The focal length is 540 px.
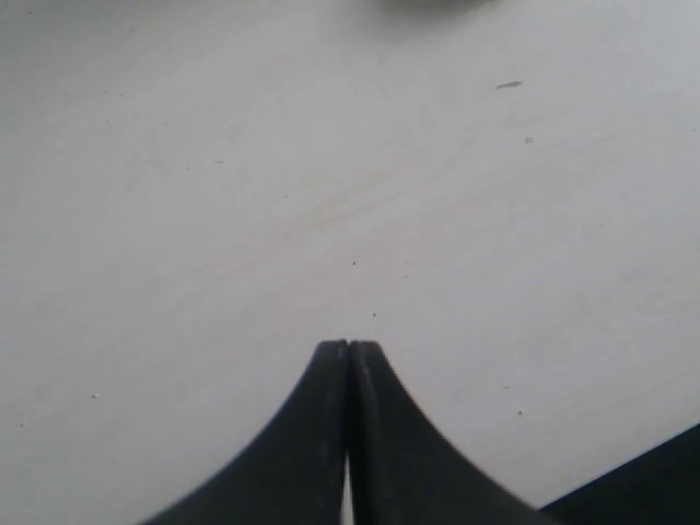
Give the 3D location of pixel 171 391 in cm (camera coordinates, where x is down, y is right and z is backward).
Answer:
(8.3, -9.6, -29.4)

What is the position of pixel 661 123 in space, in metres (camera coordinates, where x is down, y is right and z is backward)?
(-0.063, 0.172, -0.300)

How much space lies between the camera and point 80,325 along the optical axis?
0.292 meters

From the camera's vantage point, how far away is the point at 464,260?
0.298m

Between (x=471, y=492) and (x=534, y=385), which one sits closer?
(x=471, y=492)

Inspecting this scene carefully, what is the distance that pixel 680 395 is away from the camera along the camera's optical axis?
30.1cm

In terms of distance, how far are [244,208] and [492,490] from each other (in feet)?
0.802

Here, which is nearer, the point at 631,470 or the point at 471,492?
the point at 471,492

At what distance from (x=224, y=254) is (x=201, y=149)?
0.192 feet

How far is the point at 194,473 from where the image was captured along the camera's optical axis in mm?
295

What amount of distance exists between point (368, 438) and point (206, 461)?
247 mm

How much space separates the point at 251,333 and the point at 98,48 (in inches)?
6.82

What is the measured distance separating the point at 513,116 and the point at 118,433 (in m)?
0.276

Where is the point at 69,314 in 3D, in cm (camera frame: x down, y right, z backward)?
(4.1, -15.0, -29.2)

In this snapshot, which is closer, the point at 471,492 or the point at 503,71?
the point at 471,492

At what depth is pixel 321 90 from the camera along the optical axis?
295mm

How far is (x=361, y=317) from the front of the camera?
297 millimetres

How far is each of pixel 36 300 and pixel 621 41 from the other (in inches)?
13.68

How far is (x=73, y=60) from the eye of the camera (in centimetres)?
29.1

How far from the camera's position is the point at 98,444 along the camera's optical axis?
0.293 meters

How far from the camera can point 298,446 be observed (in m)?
0.076
